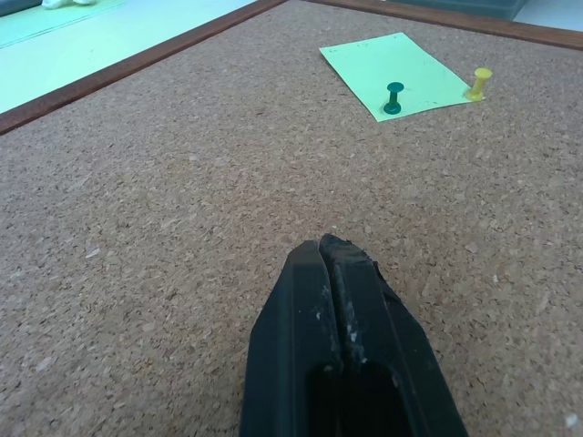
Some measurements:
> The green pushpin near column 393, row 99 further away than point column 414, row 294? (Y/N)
Y
